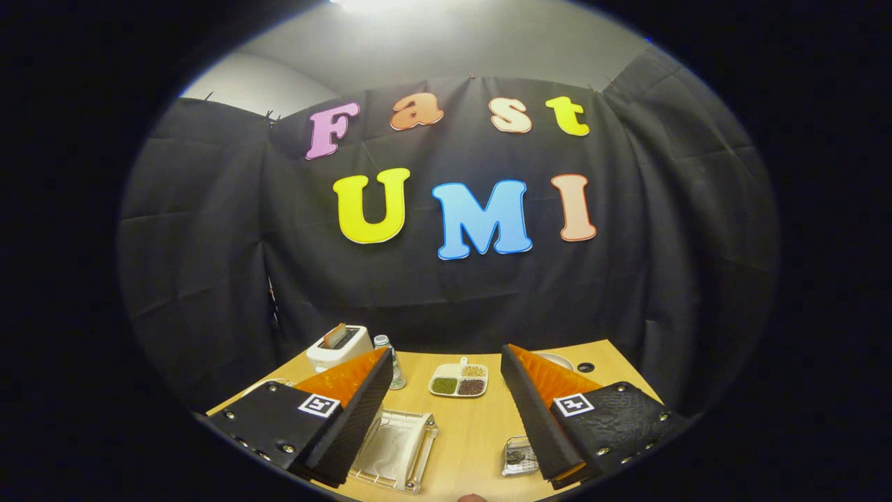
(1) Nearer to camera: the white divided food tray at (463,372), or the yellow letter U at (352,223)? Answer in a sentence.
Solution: Of the yellow letter U at (352,223) and the white divided food tray at (463,372), the one nearer the lens is the white divided food tray.
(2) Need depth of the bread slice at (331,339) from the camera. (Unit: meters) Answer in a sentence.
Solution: Along the camera's viewing axis, the bread slice at (331,339) is 0.506 meters out.
